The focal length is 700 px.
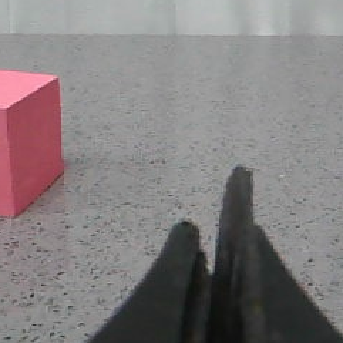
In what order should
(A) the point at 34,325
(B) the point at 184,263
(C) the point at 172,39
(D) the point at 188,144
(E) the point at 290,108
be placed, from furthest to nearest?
1. (C) the point at 172,39
2. (E) the point at 290,108
3. (D) the point at 188,144
4. (A) the point at 34,325
5. (B) the point at 184,263

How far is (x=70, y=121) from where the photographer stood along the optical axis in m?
0.51

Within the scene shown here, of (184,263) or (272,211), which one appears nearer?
(184,263)

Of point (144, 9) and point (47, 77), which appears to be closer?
point (47, 77)

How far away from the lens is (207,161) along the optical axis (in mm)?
439

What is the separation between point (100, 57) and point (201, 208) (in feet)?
1.12

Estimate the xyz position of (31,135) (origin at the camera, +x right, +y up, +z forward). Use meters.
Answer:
(-0.074, 0.019, 0.379)

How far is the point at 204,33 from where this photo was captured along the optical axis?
0.78 meters

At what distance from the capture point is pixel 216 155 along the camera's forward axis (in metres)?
0.45

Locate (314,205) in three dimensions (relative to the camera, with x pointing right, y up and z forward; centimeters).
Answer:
(7.7, -1.9, 37.7)

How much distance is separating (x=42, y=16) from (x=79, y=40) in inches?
2.26

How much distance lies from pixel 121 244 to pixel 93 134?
0.15 metres

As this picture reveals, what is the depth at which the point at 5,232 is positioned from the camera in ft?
1.19

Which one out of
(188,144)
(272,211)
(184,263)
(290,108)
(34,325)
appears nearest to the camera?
(184,263)

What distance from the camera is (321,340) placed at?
8.3 cm

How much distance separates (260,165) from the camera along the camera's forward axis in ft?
1.41

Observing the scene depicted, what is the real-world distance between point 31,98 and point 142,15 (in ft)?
1.38

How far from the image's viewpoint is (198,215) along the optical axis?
0.37 meters

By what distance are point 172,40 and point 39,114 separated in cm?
39.0

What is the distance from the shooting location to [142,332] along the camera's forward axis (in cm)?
8.5

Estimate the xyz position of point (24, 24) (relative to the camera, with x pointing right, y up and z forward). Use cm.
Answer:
(-16.3, 16.3, 78.2)
